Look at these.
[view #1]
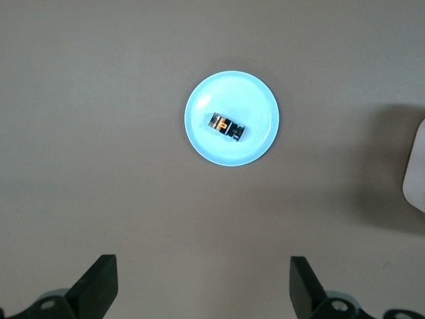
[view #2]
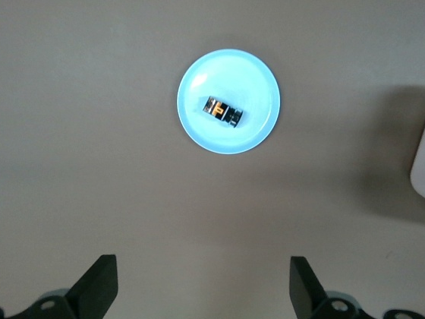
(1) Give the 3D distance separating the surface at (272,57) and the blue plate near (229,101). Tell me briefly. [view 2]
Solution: ~11.1 cm
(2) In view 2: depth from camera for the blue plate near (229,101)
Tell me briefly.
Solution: Approximately 54.5 cm.
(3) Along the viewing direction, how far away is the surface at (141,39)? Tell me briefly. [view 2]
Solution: 53.6 cm or so.
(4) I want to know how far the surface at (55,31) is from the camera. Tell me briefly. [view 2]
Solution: Roughly 54.2 cm from the viewpoint.
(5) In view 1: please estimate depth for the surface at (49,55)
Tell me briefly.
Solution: Estimated at 60.6 cm.
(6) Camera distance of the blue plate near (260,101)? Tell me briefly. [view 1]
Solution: It's 58.2 cm away.
